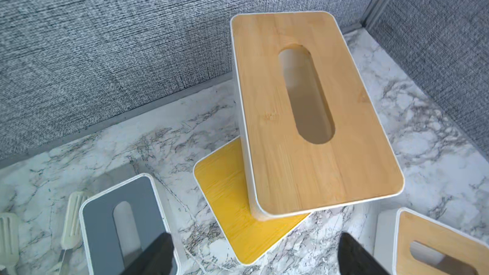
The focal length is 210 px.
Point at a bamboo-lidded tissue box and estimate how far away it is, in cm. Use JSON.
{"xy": [320, 161], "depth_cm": 16.7}
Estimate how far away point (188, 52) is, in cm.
47.5
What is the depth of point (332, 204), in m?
0.157
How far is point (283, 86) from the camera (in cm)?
19.3
